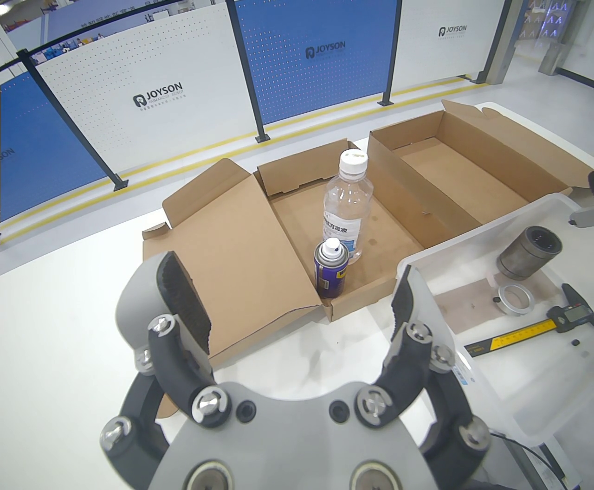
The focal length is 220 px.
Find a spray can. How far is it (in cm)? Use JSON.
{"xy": [331, 255], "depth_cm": 26.4}
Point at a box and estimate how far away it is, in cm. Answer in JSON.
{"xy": [487, 162], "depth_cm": 45.4}
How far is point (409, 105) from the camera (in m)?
2.288
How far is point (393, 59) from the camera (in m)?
2.096
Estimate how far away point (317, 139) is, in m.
2.115
